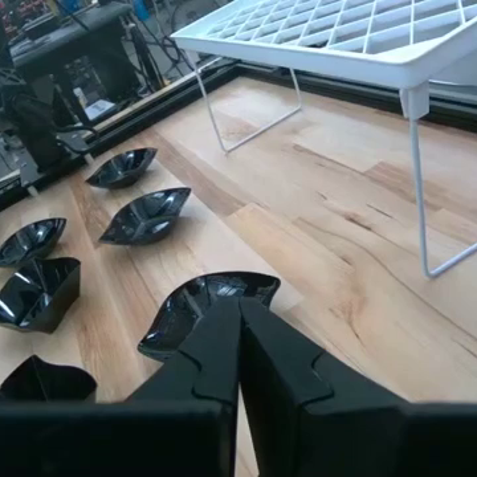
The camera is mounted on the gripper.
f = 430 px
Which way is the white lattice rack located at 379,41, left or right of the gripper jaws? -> right
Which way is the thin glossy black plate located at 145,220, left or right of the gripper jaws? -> left
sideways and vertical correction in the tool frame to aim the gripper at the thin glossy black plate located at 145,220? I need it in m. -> left: 0.068 meters and down: 0.089 meters
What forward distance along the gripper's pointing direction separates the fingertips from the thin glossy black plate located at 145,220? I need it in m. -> about 0.353 meters
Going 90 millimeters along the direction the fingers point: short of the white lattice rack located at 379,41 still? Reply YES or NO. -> YES
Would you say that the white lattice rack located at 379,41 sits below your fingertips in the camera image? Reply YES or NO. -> NO
